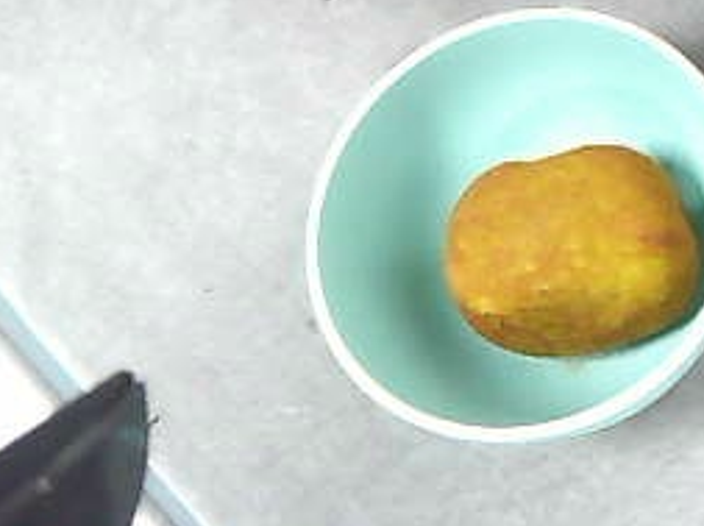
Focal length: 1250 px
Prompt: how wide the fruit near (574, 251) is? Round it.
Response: About 7 cm

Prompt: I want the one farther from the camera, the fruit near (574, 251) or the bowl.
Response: The bowl

